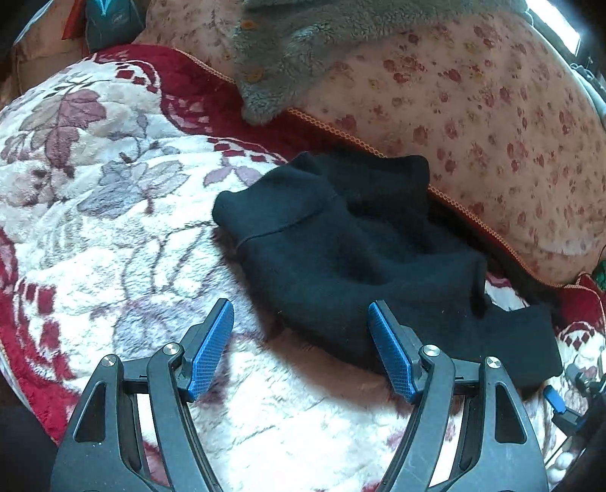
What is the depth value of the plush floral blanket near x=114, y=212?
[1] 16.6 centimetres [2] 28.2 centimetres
1
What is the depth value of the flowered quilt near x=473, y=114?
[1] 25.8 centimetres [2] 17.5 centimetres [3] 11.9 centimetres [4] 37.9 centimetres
1
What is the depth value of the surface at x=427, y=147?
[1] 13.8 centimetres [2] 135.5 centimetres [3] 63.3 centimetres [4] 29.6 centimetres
4
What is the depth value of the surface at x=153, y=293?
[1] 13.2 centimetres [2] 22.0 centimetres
1
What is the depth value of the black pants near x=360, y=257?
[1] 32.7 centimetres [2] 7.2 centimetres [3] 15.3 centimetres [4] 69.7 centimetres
3
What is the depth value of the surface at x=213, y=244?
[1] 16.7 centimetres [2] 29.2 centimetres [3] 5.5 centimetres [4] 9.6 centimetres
1
